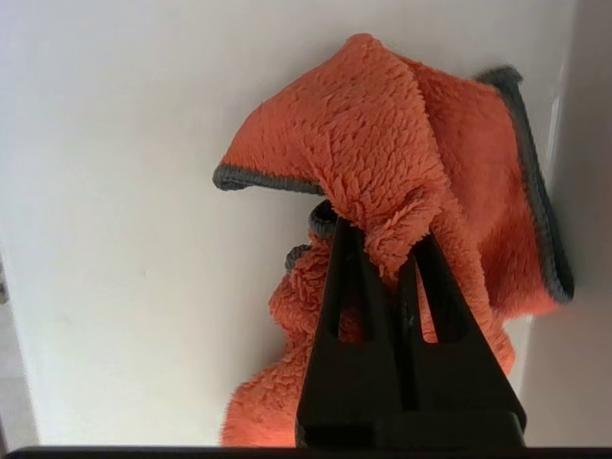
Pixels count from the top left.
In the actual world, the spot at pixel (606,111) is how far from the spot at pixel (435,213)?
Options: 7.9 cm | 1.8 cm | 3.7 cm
7.9 cm
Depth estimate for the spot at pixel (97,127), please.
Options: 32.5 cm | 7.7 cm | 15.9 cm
15.9 cm
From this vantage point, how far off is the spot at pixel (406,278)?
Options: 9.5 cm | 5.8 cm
9.5 cm
